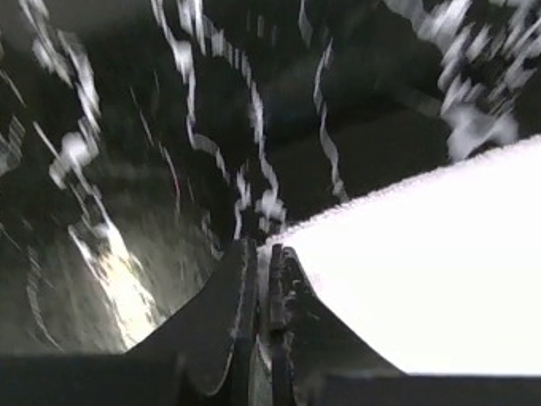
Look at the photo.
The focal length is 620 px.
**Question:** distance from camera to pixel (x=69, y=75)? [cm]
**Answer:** 24.3

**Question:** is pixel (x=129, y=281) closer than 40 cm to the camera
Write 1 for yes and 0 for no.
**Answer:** 1

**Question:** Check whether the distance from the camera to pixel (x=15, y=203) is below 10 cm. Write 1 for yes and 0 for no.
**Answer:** 0

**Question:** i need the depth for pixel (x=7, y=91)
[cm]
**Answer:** 24.2

